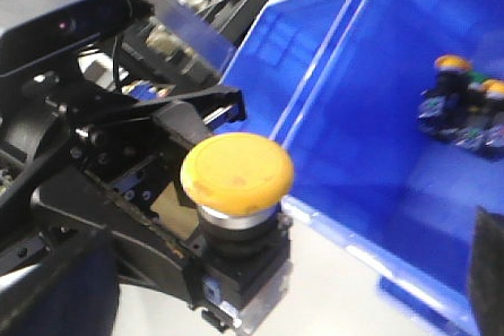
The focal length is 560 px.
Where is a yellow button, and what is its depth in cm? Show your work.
Location: (235, 173)
Edges: (181, 174), (293, 174)
Span in the image = 293 - 181 = 112 px
Actual span: about 3.7 cm
Distance = focal length * actual span / span in the image = 560 * 3.7 / 112 = 18.5 cm
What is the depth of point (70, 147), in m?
0.25
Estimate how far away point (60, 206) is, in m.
0.22
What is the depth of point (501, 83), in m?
0.57
